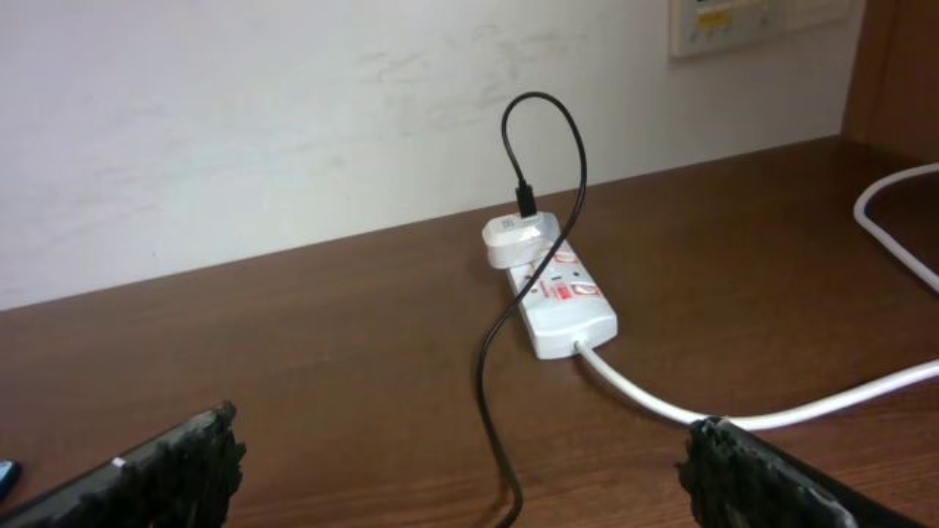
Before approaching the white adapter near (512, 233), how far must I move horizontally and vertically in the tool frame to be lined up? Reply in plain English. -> Move the gripper 0.040 m to the right and 0.081 m down.
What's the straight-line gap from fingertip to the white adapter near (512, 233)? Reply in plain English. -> roughly 0.336 m
